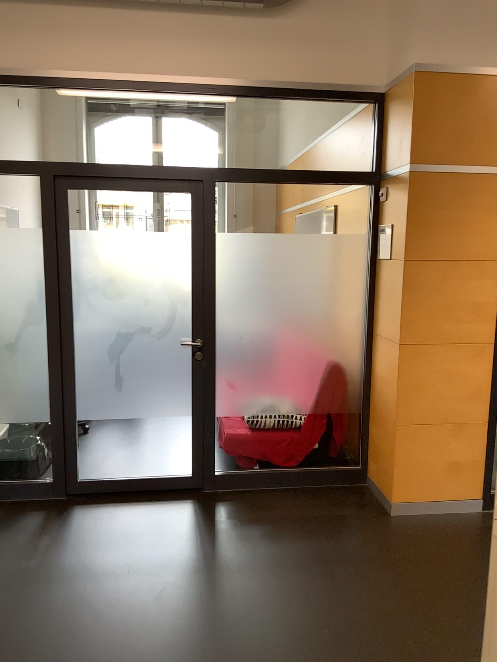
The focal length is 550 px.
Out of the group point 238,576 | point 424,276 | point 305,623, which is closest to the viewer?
point 305,623

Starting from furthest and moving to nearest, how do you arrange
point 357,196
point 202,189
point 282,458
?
1. point 357,196
2. point 282,458
3. point 202,189

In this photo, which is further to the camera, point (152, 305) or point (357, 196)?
point (357, 196)

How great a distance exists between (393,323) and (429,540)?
1268 millimetres

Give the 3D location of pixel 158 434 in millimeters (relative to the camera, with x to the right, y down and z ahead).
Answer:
(-600, 742, 3686)

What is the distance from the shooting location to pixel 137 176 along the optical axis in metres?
3.47

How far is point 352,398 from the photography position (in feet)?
12.6

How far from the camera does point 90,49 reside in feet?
10.7

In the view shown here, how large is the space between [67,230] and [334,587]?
8.37ft

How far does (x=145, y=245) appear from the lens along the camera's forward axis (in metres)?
3.55

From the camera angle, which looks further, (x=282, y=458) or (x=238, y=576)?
(x=282, y=458)

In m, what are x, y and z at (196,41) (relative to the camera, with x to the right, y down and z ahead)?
(-0.31, -1.73, 3.37)

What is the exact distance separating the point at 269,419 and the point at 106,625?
172cm

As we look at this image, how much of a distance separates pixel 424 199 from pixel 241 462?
7.00ft

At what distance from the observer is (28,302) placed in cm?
348

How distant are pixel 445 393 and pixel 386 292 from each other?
2.41 feet

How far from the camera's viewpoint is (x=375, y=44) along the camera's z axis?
11.4 ft

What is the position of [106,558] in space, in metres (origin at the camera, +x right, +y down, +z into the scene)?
(-0.74, 1.24, 2.89)

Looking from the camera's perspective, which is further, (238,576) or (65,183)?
(65,183)

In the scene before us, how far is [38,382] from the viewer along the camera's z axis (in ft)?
11.6

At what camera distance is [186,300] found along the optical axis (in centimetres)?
359

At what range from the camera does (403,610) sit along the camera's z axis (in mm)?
2502

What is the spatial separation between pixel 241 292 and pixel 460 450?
171 cm
